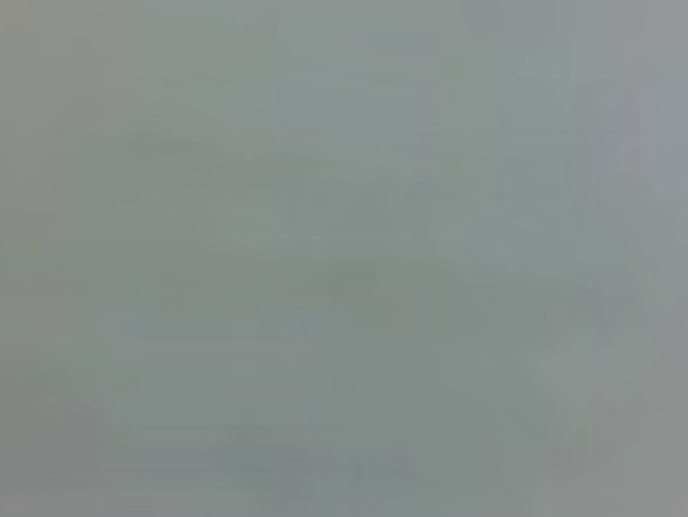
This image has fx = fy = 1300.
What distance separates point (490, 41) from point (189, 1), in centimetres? 14.7 centimetres
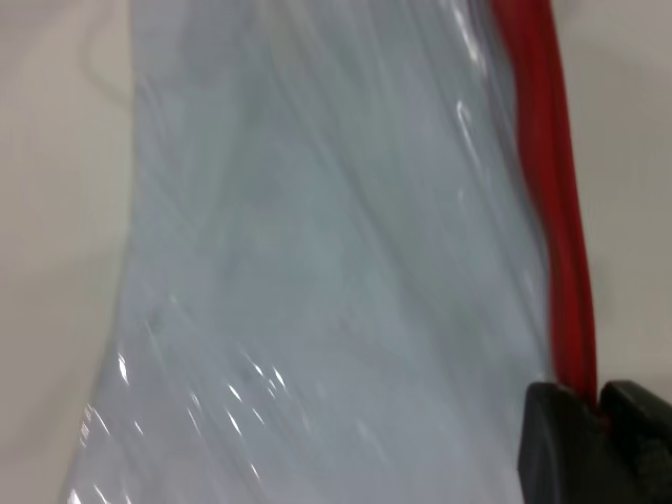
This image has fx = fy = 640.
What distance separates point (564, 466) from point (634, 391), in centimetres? 3.4 centimetres
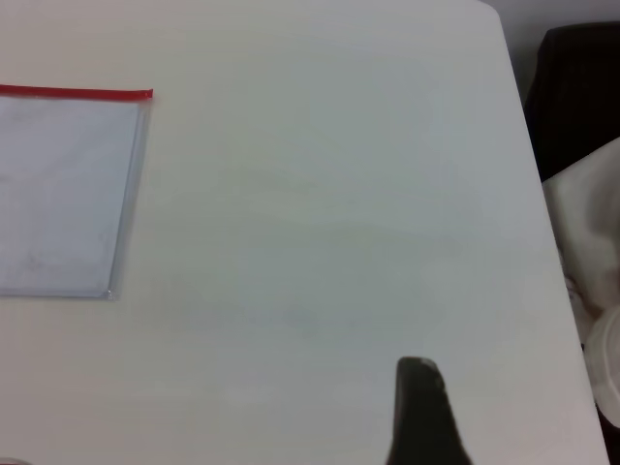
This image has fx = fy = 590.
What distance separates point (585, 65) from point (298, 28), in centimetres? 45.1 centimetres
